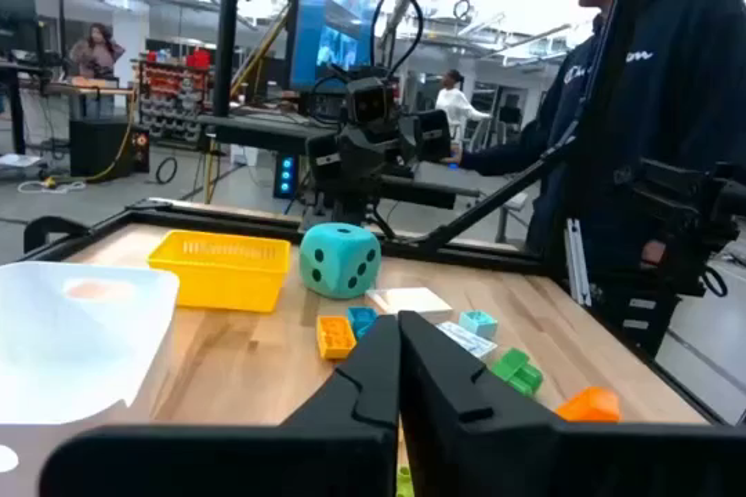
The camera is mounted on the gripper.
Does moving the block at pixel (591, 407) to the image centre require increasing its x-coordinate?
no
Is more or less of the yellow bin at pixel (230, 268) found on the photo's left half than on its right half?
more
If the image were flipped so that up becomes down, which side of the teal die at pixel (340, 250) would the block at pixel (591, 407) be on, left or right?
right
